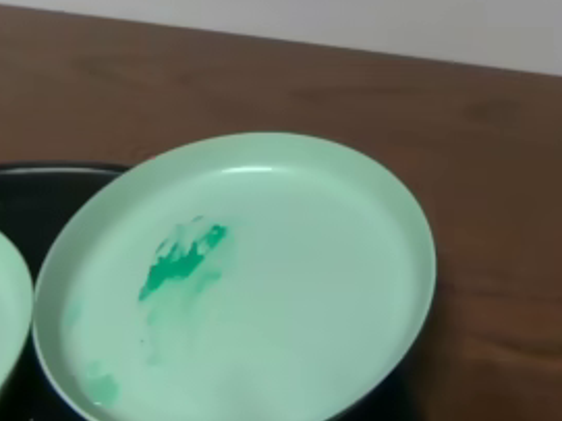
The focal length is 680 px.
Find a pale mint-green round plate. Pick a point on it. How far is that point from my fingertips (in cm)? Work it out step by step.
Where the fingertips would meet: pixel (280, 379), depth ≈ 9.5 cm
Pale mint-green round plate: pixel (235, 287), depth ≈ 32.0 cm
Forward = object depth - fingertip depth = 32.0 - 9.5 = 22.5 cm
Right of the fingertips ≈ -2.2 cm
Down from the fingertips ≈ 3.9 cm
Distance = √(forward² + right² + down²) = √(22.5² + (-2.2)² + 3.9²) = 22.9 cm
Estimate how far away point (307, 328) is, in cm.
29.8
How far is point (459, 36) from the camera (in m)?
0.545
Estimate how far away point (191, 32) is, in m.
0.588
